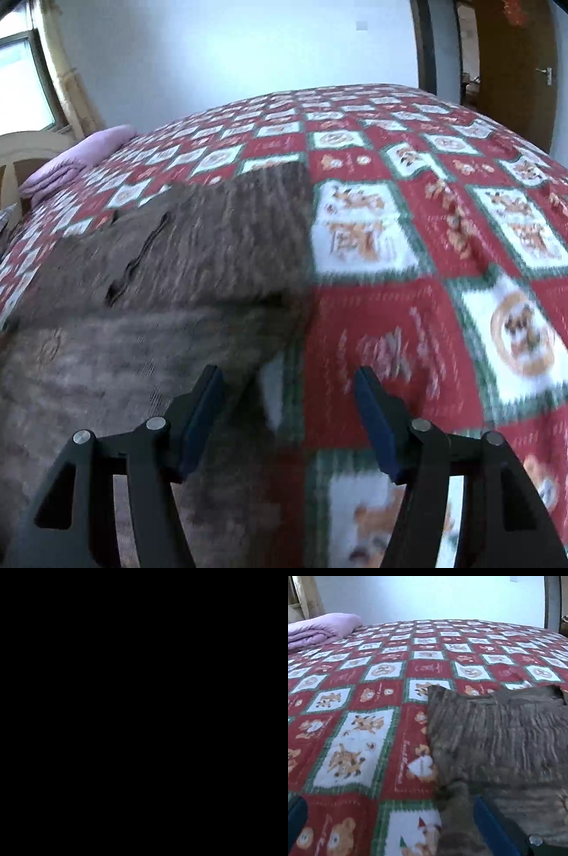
(1) Which is closer to where the photo was taken from, the bedspread @ (x=342, y=728) or the spot at (x=499, y=608)?
Solution: the bedspread @ (x=342, y=728)
(2) More than 30 centimetres between the camera and the spot at (x=443, y=824)? Write 1 for yes and 0 for no.
Solution: 0
(3) What's the camera depth reading for the brown garment @ (x=535, y=754)?
Solution: 20.8 centimetres
